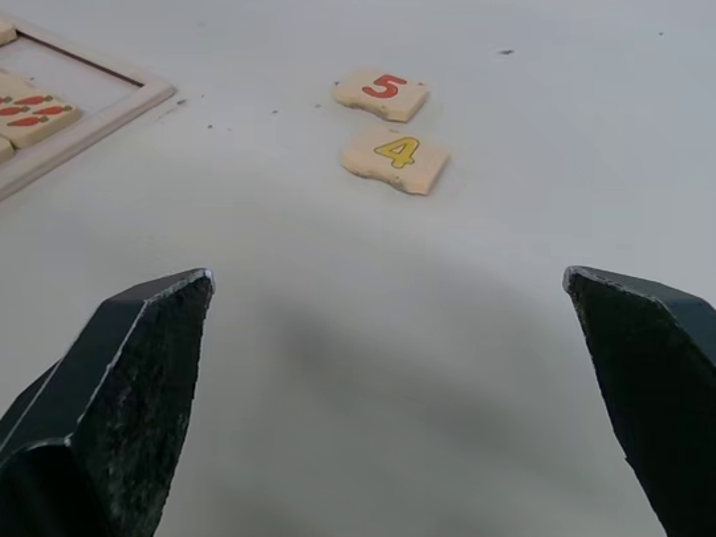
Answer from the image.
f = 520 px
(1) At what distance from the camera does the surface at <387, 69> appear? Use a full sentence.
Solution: The camera is separated from the surface at <387, 69> by 24.2 cm.
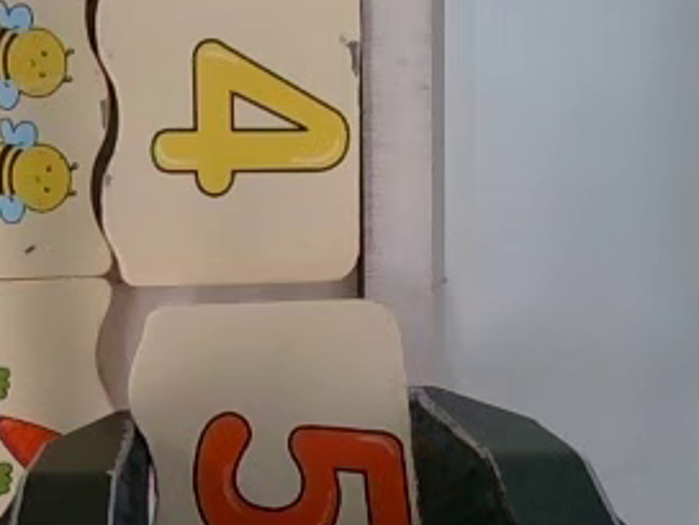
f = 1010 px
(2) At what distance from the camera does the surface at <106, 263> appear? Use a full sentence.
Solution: The camera is separated from the surface at <106, 263> by 10.6 cm.
